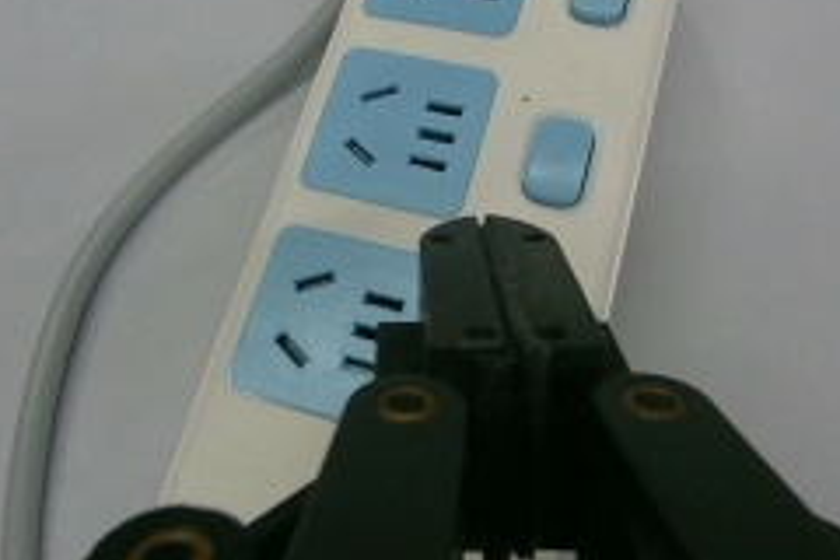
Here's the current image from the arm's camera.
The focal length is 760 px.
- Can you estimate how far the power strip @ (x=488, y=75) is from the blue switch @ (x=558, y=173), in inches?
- 1.1 in
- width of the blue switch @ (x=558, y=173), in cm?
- 1.1 cm
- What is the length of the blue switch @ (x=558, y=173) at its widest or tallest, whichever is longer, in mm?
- 17 mm
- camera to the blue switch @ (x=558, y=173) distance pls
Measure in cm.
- 14.6 cm
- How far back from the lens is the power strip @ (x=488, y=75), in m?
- 0.157 m
